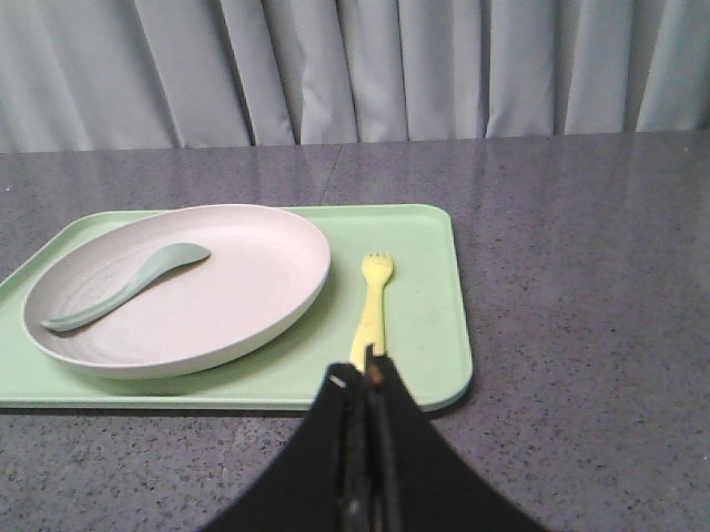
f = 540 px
The spot at pixel 152,327 is at a depth of 40.2 cm.
In camera coordinates, the spot at pixel 89,216 has a depth of 56.2 cm.
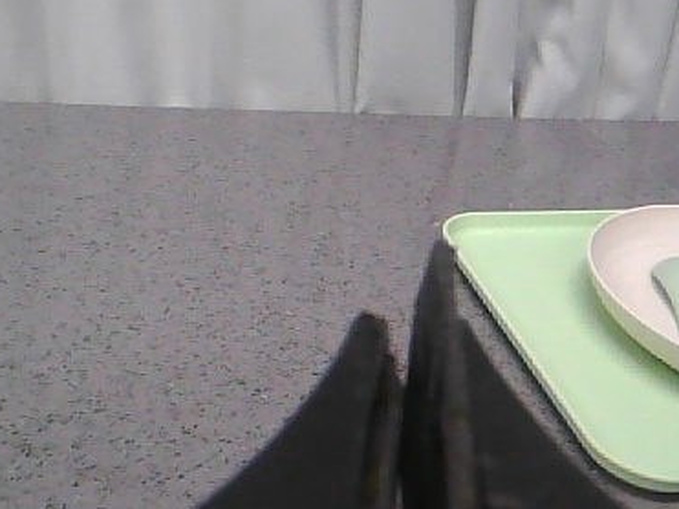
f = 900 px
The spot at pixel 614,259 is at a depth of 57.0 cm.
In camera coordinates, the spot at pixel 509,112 has a depth of 86.8 cm.
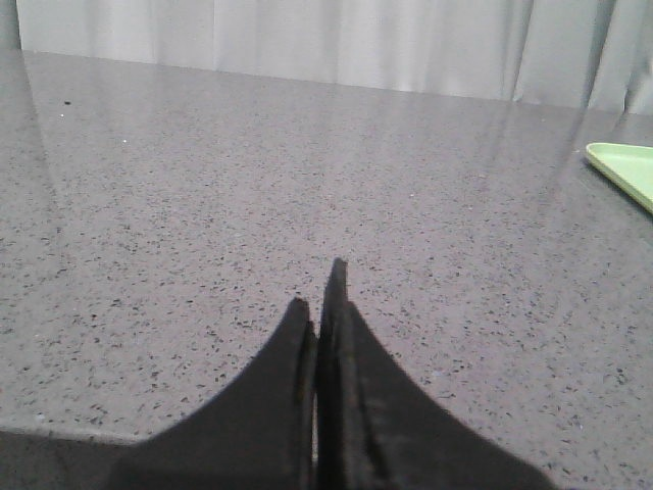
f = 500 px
The spot at pixel 424,283 is at a depth of 27.8 cm.
In camera coordinates, the spot at pixel 17,273 has a depth of 25.6 cm.
